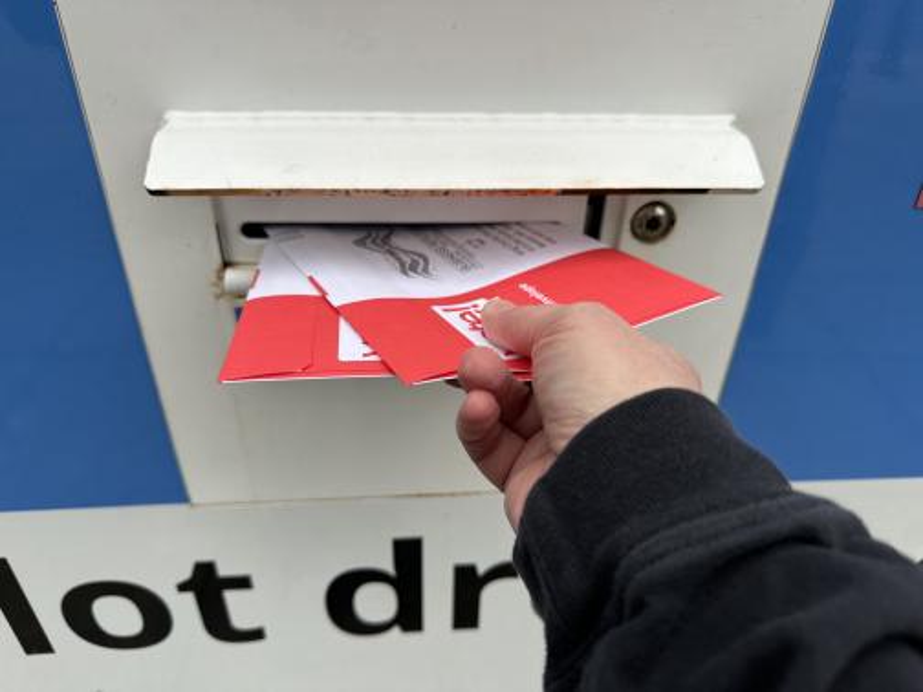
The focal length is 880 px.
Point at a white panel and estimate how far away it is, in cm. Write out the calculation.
Location: (447, 156)
Edges: (151, 151), (755, 156)
Apparent size = sqrt((755 - 151)^2 + (156 - 151)^2) = 604 px
Physical size ≈ 30.0 cm
Distance = focal length * physical size / apparent size = 880 * 30.0 / 604 = 43.7 cm
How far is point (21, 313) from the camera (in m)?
0.48
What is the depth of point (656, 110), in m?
0.46
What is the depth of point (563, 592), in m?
0.37
